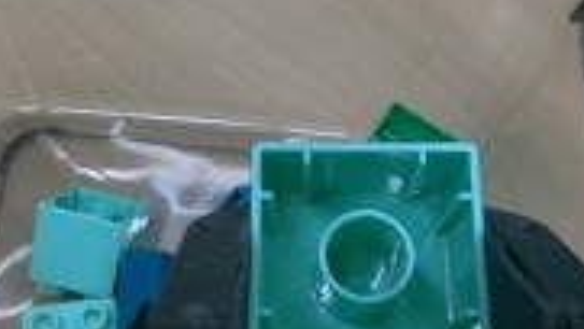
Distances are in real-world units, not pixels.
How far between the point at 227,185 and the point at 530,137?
0.12 metres

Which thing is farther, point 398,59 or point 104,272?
point 398,59

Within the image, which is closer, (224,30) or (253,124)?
(224,30)

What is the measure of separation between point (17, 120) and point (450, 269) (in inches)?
9.62

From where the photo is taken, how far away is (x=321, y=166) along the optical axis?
0.11 m

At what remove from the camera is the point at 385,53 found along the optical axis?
0.27m

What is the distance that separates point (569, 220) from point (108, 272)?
6.00 inches

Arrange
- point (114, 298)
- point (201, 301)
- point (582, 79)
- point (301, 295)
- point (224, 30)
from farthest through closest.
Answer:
point (224, 30) > point (114, 298) > point (582, 79) > point (301, 295) > point (201, 301)

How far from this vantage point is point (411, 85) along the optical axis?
285 mm

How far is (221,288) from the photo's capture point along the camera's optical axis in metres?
0.08

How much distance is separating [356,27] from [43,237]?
13.6cm

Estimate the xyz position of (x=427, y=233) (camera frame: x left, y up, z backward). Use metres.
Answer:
(-0.021, -0.011, -0.109)

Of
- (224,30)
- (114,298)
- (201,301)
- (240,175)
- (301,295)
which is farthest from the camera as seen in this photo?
(240,175)

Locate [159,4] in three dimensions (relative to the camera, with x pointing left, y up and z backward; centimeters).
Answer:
(4.8, 5.8, -26.3)

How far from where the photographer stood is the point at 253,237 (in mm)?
96

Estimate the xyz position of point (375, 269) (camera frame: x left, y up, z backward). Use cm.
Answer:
(-1.3, -1.6, -10.7)

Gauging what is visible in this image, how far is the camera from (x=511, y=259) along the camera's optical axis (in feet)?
0.28

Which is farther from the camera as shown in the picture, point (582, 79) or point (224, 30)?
point (224, 30)

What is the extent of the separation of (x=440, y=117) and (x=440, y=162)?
0.636 ft

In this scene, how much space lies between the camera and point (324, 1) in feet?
0.83

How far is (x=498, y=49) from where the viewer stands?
248 mm

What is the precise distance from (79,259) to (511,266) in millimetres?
193

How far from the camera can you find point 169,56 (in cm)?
29.0
